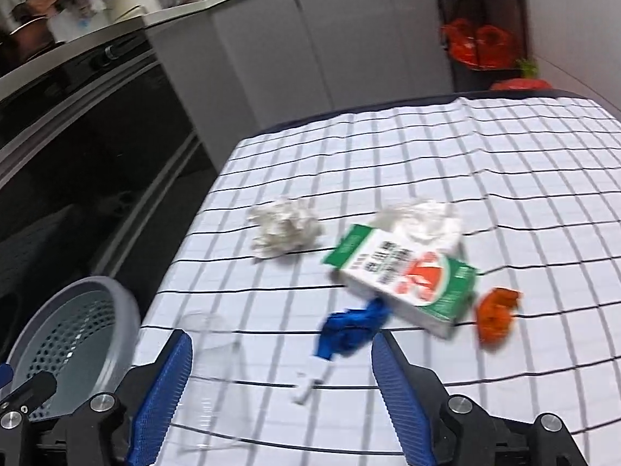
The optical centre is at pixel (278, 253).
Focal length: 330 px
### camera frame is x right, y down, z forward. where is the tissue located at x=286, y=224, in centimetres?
(0.5, -3.4, 31.1)

